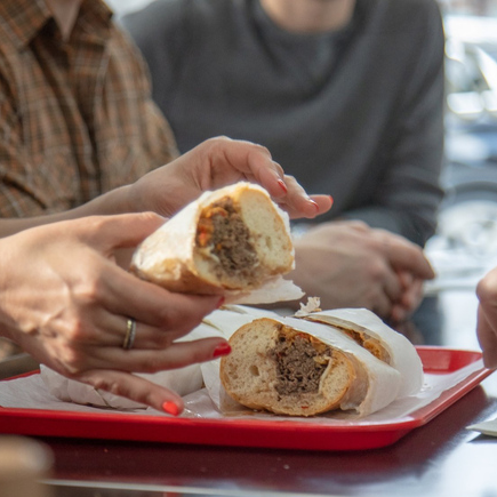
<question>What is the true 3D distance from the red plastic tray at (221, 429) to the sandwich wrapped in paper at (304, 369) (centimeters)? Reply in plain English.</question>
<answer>Roughly 9.7 cm in a straight line.</answer>
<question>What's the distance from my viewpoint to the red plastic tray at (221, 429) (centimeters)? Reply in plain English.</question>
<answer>Maybe 95.5 cm.</answer>
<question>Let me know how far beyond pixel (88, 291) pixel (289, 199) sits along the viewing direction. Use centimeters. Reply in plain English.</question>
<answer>Pixel (289, 199) is farther by 20.5 cm.</answer>
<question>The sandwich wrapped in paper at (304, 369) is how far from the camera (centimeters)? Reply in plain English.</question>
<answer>Somewhere near 102.6 cm.</answer>
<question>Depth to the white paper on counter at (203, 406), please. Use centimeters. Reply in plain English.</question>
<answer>104.7 cm from the camera.</answer>
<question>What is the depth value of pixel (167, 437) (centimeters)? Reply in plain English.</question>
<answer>About 97.0 cm from the camera.</answer>
